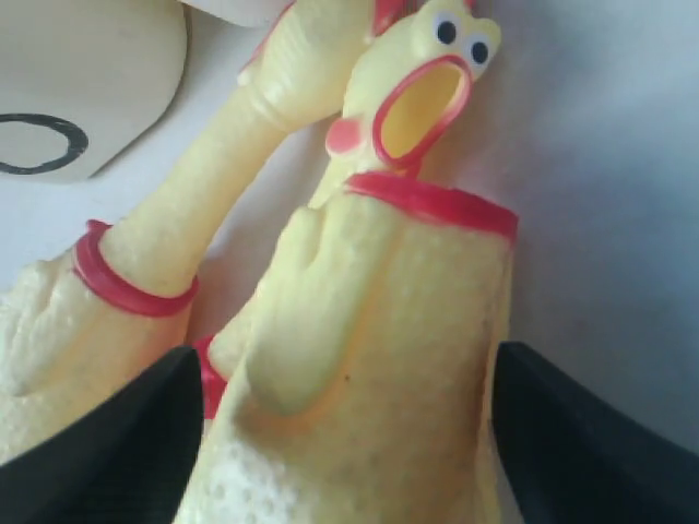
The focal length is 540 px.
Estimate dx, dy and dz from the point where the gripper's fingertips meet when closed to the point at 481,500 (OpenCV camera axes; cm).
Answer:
(3.1, 2.8, 0.3)

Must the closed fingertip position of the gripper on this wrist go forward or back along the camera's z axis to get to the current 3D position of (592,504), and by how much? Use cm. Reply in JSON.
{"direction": "back", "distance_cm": 4.4}

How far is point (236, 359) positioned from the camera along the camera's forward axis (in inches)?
7.01

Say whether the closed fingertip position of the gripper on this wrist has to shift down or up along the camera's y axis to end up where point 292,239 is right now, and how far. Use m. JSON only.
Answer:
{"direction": "up", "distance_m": 0.032}

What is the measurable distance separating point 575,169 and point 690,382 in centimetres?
6.6

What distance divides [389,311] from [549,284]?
0.071 m

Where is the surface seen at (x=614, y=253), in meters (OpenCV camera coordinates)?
(0.076, 0.004, 0.155)

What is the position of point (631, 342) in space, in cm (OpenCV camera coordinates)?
(7.9, 2.9, 15.0)

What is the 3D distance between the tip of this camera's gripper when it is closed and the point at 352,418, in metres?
0.009

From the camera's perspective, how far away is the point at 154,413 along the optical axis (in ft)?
0.303

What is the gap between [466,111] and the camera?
7.40 inches

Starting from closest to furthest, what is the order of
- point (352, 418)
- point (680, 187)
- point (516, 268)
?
1. point (352, 418)
2. point (680, 187)
3. point (516, 268)

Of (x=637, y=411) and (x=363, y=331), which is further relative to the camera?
(x=637, y=411)

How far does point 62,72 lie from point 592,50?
215 millimetres

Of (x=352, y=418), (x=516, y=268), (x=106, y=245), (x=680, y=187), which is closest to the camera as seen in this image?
(x=352, y=418)

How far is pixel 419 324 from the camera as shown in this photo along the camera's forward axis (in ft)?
0.387

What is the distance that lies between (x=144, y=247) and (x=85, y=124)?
0.105 metres

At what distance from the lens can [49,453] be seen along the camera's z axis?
0.250ft

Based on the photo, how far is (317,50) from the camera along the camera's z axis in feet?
0.607

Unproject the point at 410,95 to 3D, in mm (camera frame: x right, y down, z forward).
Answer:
(18, -42, 159)

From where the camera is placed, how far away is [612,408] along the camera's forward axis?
0.286 feet

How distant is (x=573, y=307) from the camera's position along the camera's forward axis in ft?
0.527

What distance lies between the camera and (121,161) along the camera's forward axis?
0.323 m

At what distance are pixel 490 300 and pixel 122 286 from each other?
146 mm

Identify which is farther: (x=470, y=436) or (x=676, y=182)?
(x=676, y=182)

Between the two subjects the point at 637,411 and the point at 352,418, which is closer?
the point at 352,418

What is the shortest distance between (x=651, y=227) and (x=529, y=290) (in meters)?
0.038
